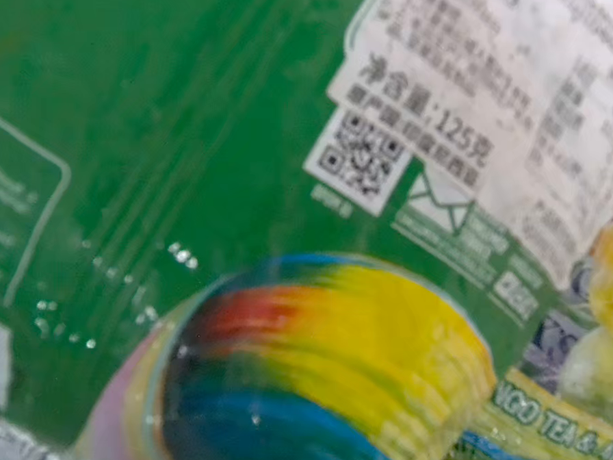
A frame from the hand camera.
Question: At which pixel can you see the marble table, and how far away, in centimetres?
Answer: I can't spot any marble table.

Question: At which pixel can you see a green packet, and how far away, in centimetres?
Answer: (150,61), 6.4 centimeters

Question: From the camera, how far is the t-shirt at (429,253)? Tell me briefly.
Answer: I don't see any t-shirt in this image.

